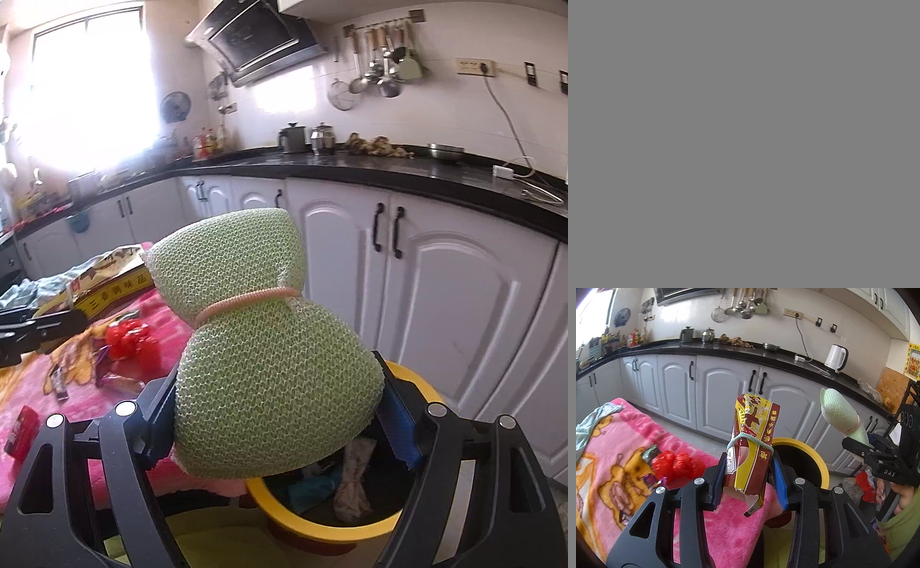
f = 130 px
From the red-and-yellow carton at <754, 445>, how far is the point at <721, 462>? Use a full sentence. Measured point to point, the red-and-yellow carton at <754, 445> and the point at <721, 462> are 0.029 m apart.
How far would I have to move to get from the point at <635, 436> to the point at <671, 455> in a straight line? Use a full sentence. Taking depth into account, the point at <635, 436> and the point at <671, 455> are 0.193 m apart.
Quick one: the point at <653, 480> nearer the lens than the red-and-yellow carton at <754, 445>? Nope.
